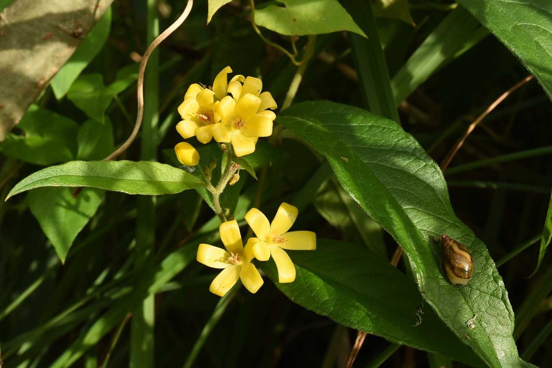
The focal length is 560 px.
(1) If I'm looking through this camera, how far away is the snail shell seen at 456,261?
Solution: 11.7 cm
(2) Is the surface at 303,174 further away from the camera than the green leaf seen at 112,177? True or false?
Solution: true
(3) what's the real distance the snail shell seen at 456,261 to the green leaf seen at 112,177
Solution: 7.4 cm
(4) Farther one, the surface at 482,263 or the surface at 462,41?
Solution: the surface at 462,41
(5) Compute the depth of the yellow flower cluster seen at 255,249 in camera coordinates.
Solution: 12.4 cm
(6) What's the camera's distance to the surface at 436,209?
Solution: 12.7 cm
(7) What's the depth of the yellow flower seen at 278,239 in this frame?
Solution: 13.6 cm
